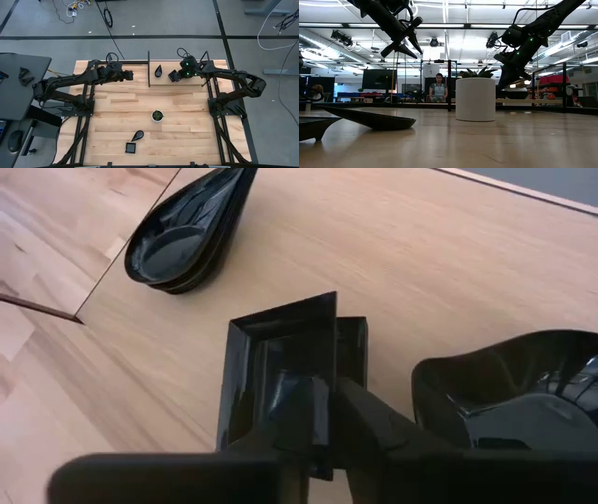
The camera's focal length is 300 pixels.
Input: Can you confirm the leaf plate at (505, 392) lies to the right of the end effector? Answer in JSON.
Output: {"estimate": true}
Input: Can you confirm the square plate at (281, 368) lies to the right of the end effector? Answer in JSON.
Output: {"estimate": false}
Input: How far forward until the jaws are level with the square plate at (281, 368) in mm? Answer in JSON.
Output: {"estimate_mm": 21}
